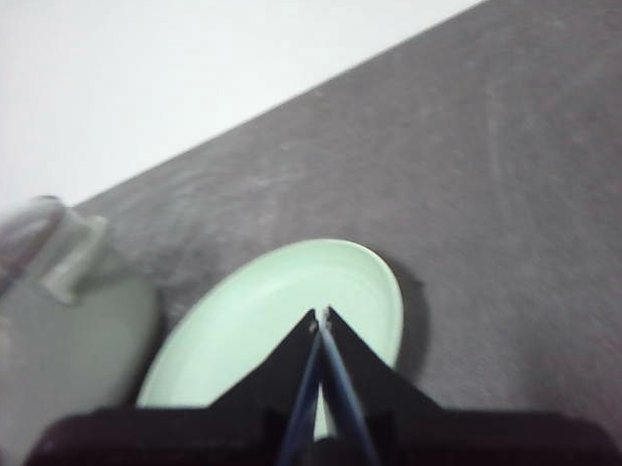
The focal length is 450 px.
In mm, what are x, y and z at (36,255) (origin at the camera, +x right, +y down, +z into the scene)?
(-189, 15, 321)

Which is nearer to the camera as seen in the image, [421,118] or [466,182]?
[466,182]

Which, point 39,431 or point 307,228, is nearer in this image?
point 39,431

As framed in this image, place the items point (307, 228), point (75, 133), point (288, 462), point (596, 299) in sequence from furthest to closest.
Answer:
1. point (75, 133)
2. point (307, 228)
3. point (596, 299)
4. point (288, 462)

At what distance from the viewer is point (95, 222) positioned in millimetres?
360

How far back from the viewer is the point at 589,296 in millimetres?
239

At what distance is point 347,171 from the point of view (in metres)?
0.482

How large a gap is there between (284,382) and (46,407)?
0.291 m

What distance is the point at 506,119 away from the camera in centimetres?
40.2

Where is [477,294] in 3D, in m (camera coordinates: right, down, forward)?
(0.102, 0.038, 0.276)

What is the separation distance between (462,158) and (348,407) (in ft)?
1.125

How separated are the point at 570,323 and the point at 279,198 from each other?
1.119ft

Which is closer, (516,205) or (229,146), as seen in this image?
(516,205)

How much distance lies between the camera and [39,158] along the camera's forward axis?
0.942 metres

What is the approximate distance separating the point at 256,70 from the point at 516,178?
548 millimetres

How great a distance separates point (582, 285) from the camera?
0.804 ft

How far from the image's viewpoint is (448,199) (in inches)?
14.12

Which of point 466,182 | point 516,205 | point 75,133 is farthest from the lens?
point 75,133

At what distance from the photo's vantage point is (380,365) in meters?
0.095

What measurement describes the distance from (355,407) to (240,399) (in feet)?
0.067

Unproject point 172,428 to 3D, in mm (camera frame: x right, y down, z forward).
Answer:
(-16, 23, 55)

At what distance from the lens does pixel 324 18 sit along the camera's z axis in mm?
703

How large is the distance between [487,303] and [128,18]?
2.347ft
